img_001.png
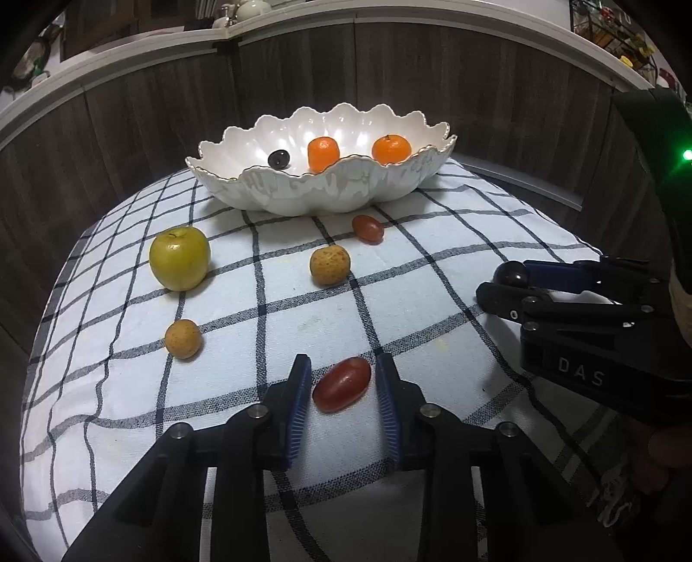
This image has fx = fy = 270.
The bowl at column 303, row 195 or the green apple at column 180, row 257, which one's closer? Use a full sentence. Comparing the green apple at column 180, row 257 and the bowl at column 303, row 195, the smaller distance from the camera belongs to the green apple.
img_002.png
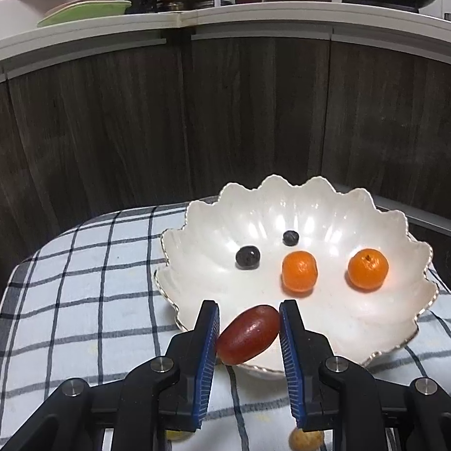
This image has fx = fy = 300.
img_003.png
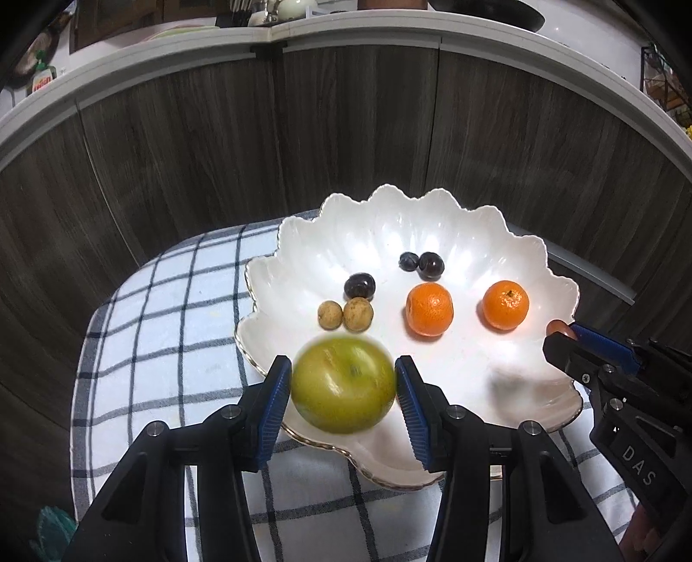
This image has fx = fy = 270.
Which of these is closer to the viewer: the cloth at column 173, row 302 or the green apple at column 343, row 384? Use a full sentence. Between the cloth at column 173, row 302 and the green apple at column 343, row 384, the lens is nearest to the green apple.
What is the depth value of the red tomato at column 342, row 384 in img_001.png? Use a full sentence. The camera is separated from the red tomato at column 342, row 384 in img_001.png by 0.110 m.
